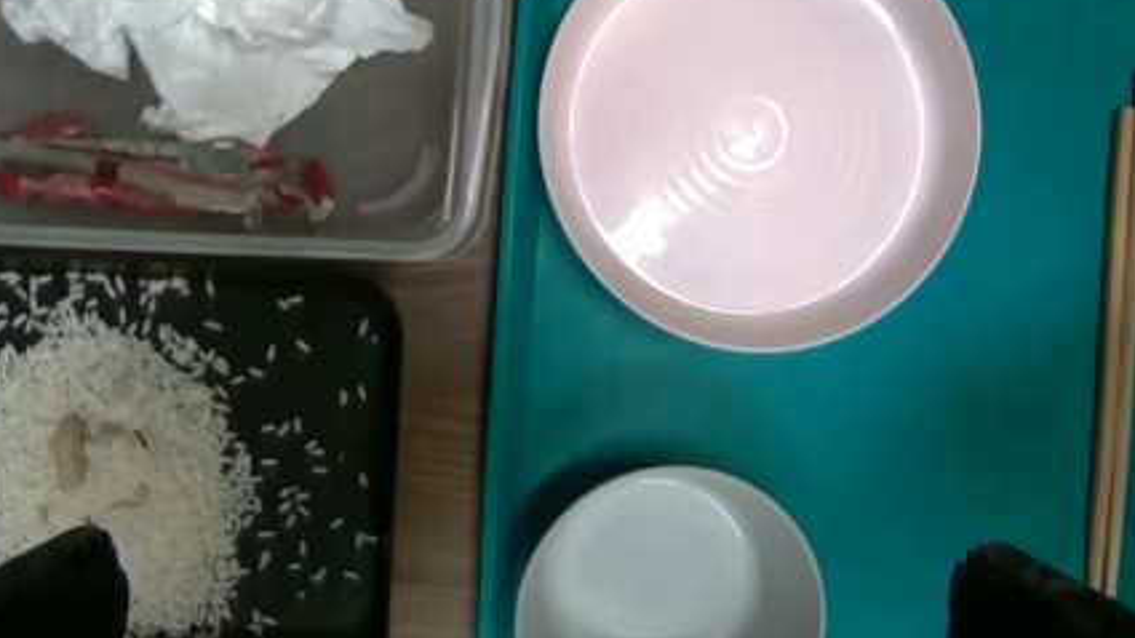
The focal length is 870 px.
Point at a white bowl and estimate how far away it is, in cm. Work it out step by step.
Location: (674, 588)
Endpoints: (516, 608), (823, 608)
Apparent size = 823 − 516 = 307 px
Physical size ≈ 12.4 cm
Distance from the camera = focal length × physical size / apparent size = 870 × 12.4 / 307 = 35.1 cm
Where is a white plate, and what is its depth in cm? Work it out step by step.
Location: (762, 86)
Endpoints: (540, 126), (978, 126)
Apparent size = 978 − 540 = 438 px
Physical size ≈ 18.6 cm
Distance from the camera = focal length × physical size / apparent size = 870 × 18.6 / 438 = 36.9 cm
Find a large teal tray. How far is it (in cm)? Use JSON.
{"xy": [909, 431], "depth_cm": 38.8}
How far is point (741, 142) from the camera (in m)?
0.377
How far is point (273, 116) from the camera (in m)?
0.345
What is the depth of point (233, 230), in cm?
31.4
